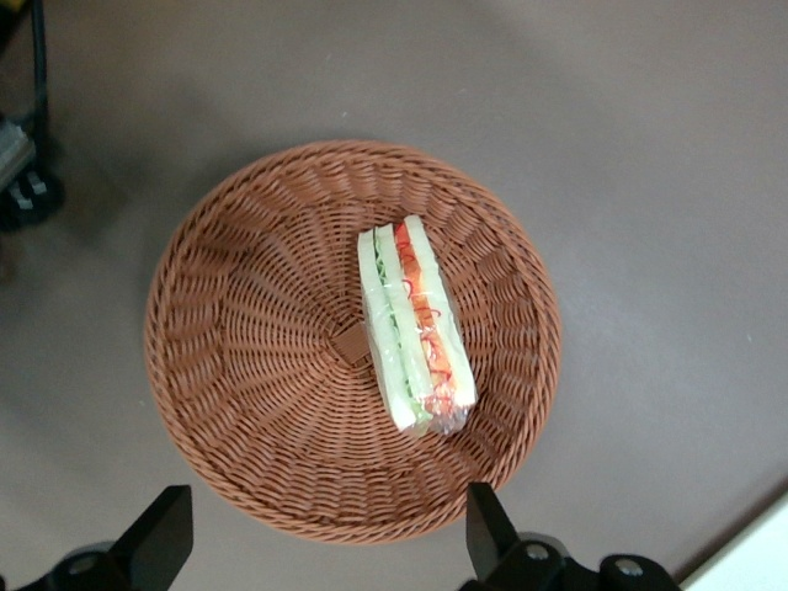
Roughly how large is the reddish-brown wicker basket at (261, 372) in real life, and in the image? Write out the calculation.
Real size ≈ 28.8 cm
Opposite edges: (145, 342), (559, 342)
Apparent size = 559 − 145 = 414 px
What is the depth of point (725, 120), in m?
0.36
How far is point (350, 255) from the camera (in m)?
0.36
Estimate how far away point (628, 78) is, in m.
0.36
